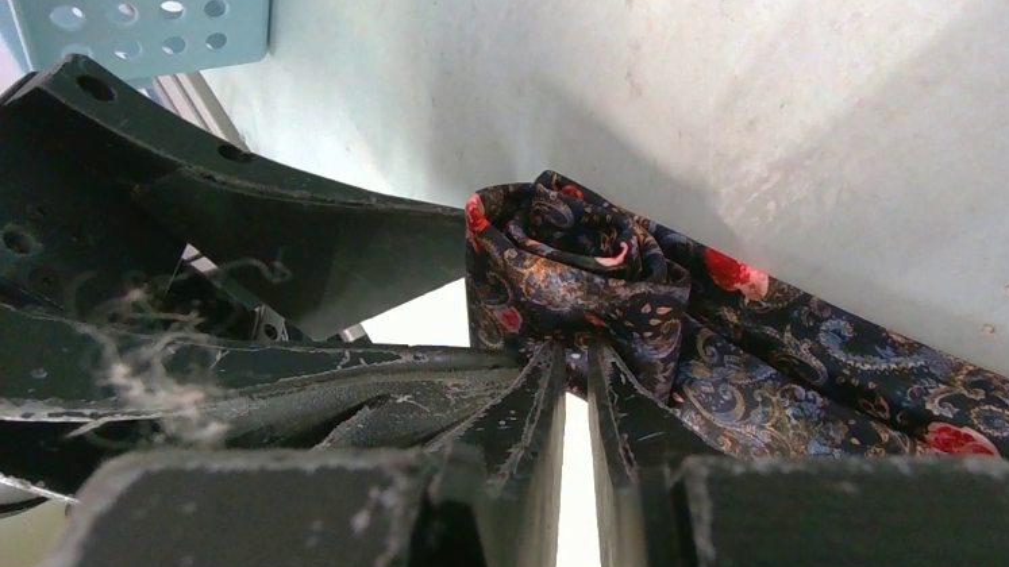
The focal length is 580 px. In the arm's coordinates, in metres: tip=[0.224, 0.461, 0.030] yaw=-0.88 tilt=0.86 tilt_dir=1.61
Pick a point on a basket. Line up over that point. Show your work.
Basket: pixel (165, 15)
Going straight down, the gripper lands at: (574, 349)
Gap right in the image ≈ -0.182 m
Gap up in the image ≈ 0.084 m
Image right, in the arm's axes = (cos(yaw), sin(yaw)) = (cos(-0.88), sin(-0.88)) = (0.637, -0.771)
Image up, in the arm's axes = (-sin(yaw), cos(yaw)) = (0.771, 0.637)
Move = gap right × image right + gap up × image up = -0.182 × (0.637, -0.771) + 0.084 × (0.771, 0.637) = (-0.051, 0.194) m
New position = tip + move = (0.224, 0.461) + (-0.051, 0.194) = (0.173, 0.655) m
Length of the move = √((-0.051)² + 0.194²) = 0.201 m
Lined up before the move (within 0.02 m)? 0.201 ≥ 0.02, so no
